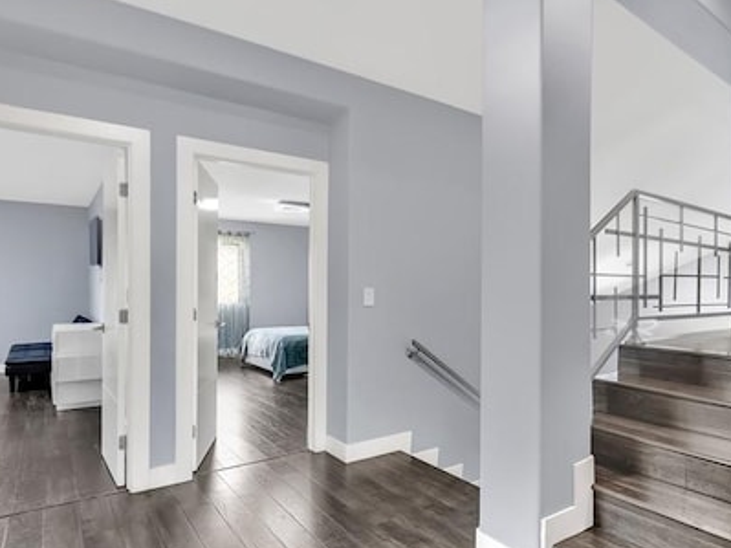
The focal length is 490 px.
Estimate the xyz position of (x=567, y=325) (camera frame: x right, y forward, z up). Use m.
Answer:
(0.79, 1.80, -0.20)

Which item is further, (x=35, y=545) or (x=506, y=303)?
(x=35, y=545)

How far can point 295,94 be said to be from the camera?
126 inches

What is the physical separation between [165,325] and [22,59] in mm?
1521

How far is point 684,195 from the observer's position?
5050 millimetres

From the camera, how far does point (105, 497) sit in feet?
9.73

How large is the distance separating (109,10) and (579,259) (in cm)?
255

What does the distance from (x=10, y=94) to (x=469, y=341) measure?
10.5 ft

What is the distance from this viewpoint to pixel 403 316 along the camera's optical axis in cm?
363

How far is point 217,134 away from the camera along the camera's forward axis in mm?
3327

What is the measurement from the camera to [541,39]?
176cm

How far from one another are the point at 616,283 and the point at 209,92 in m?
5.96

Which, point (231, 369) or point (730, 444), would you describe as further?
point (231, 369)

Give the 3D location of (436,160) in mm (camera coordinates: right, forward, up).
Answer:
(584, 3788, 875)

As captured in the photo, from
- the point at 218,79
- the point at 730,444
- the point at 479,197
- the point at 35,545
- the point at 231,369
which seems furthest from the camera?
the point at 231,369

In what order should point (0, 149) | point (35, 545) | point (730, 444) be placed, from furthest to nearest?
point (0, 149), point (35, 545), point (730, 444)

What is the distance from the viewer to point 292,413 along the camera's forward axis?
16.1ft

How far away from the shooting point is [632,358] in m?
2.55

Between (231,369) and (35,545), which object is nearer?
(35,545)

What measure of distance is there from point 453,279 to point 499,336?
1992 millimetres

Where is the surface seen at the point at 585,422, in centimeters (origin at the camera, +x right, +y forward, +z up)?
(90, 186, -61)

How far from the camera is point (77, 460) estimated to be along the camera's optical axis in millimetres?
3682

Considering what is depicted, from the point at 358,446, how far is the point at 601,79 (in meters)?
3.17
